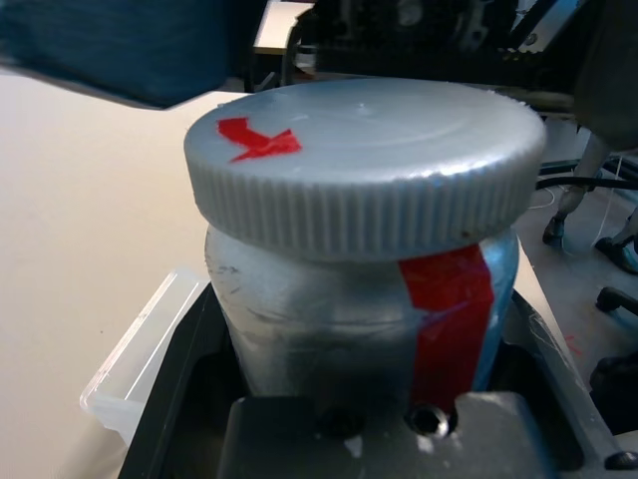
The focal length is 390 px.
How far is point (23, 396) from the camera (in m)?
0.199
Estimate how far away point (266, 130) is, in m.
0.070
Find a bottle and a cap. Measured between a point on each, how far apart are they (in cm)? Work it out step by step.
Bottle: pixel (360, 202), depth ≈ 5.4 cm
Cap: pixel (371, 169), depth ≈ 5.6 cm
Offset in the image plane ≈ 0.5 cm
Depth offset = 5.6 - 5.4 = 0.2 cm
Distance = √(offset in the image plane² + depth offset²) = √(0.5² + 0.2²) = 0.5 cm
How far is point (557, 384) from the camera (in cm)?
7.1
